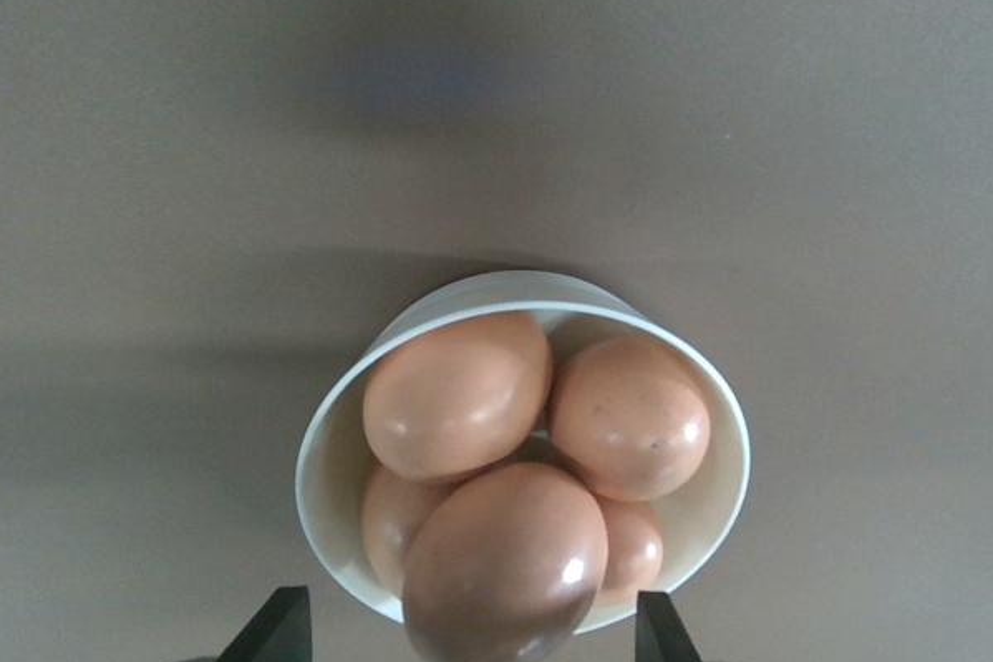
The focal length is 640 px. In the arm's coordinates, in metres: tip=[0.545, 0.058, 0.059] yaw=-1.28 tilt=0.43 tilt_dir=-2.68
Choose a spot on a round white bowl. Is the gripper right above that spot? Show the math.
Round white bowl: at (325, 453)
Spot straight below the gripper: (479, 612)
Gap right in the picture ≈ -0.038 m
Gap up in the picture ≈ 0.034 m
Picture right, in the arm's axes = (cos(yaw), sin(yaw)) = (cos(-1.28), sin(-1.28)) = (0.287, -0.958)
Picture up, in the arm's axes = (-sin(yaw), cos(yaw)) = (0.958, 0.287)
Move = gap right * picture right + gap up * picture up = -0.038 * (0.287, -0.958) + 0.034 * (0.958, 0.287) = (0.022, 0.046) m
New position = tip + move = (0.545, 0.058) + (0.022, 0.046) = (0.567, 0.104) m
Distance to move = sqrt(0.022^2 + 0.046^2) = 0.051 m
Lined up (within 0.02 m)? 0.051 >= 0.02, so no
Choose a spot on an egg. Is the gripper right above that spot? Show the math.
Egg: at (503, 566)
Spot straight below the gripper: (479, 612)
Gap right in the picture ≈ 0.006 m
Gap up in the picture ≈ 0.025 m
Picture right, in the arm's axes = (cos(yaw), sin(yaw)) = (cos(-1.28), sin(-1.28)) = (0.287, -0.958)
Picture up, in the arm's axes = (-sin(yaw), cos(yaw)) = (0.958, 0.287)
Move = gap right * picture right + gap up * picture up = 0.006 * (0.287, -0.958) + 0.025 * (0.958, 0.287) = (0.026, 0.001) m
New position = tip + move = (0.545, 0.058) + (0.026, 0.001) = (0.571, 0.059) m
Distance to move = sqrt(0.026^2 + 0.001^2) = 0.026 m
Lined up (within 0.02 m)? 0.026 >= 0.02, so no
